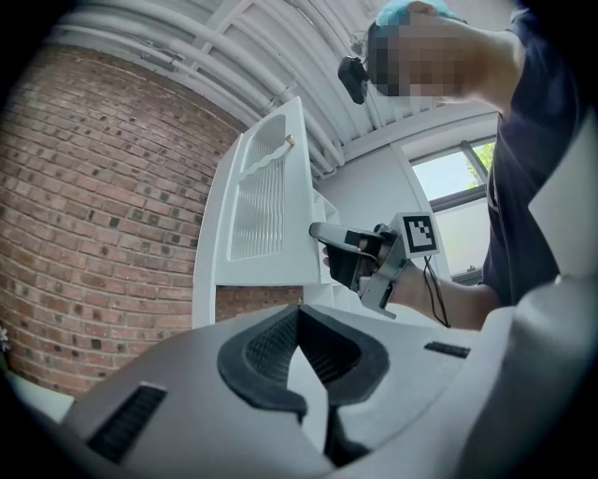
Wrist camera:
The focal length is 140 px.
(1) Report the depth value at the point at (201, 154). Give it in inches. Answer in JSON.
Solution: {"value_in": 25.9}
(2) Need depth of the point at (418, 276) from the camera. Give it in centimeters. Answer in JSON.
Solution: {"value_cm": 16.9}
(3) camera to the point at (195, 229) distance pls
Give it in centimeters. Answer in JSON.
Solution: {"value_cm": 58.8}
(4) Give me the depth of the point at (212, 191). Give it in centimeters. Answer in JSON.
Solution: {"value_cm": 57.2}
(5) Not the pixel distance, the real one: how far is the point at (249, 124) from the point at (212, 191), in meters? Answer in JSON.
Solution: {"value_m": 0.897}
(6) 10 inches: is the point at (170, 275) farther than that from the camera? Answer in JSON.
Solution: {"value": true}
